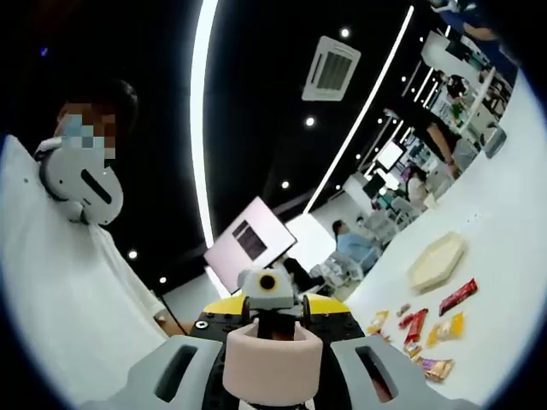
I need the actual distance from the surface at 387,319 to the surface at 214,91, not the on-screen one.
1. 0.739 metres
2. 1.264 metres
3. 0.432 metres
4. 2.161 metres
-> 4
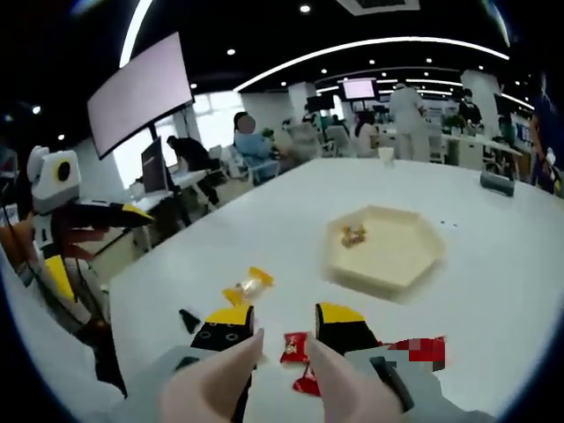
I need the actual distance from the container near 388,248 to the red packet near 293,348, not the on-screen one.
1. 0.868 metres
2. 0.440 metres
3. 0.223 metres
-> 3
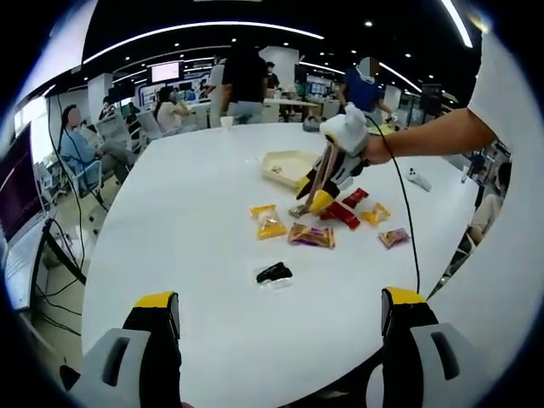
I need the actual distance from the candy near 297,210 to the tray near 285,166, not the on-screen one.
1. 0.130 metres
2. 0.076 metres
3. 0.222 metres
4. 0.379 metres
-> 3
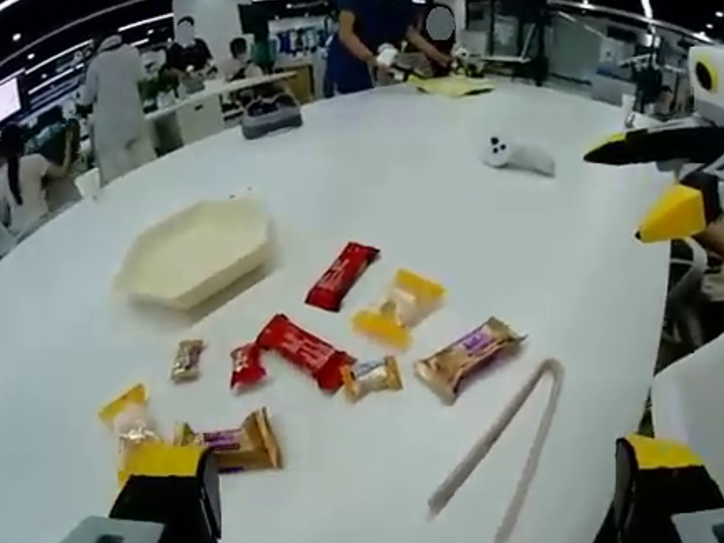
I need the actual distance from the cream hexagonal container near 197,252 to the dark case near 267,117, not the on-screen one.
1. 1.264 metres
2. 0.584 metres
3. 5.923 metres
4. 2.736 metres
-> 2
